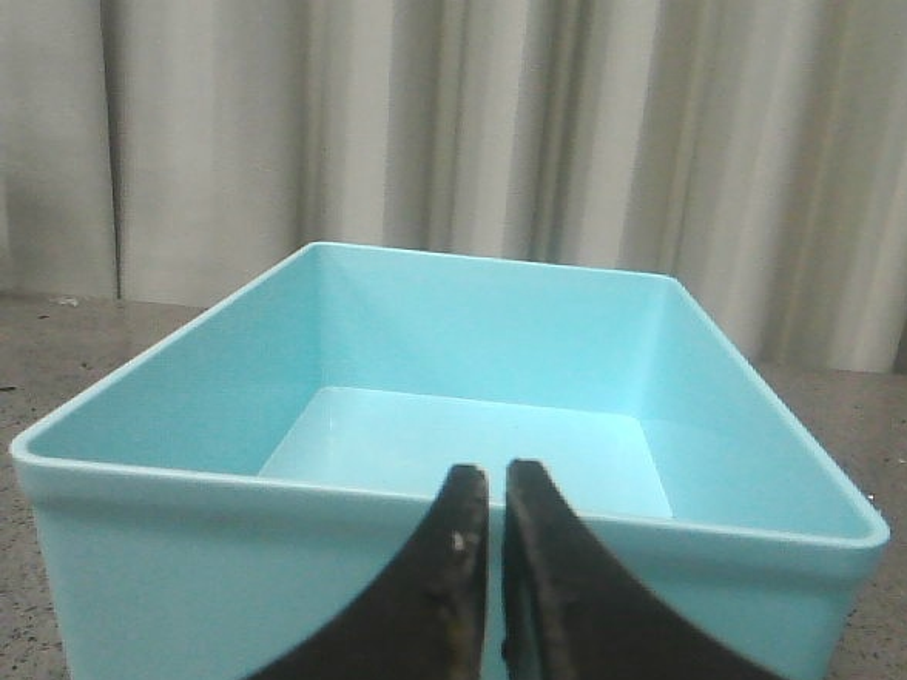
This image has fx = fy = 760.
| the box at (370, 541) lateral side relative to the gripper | left |
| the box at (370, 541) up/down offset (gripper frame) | 0.052 m down |
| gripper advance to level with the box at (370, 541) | 0.076 m |
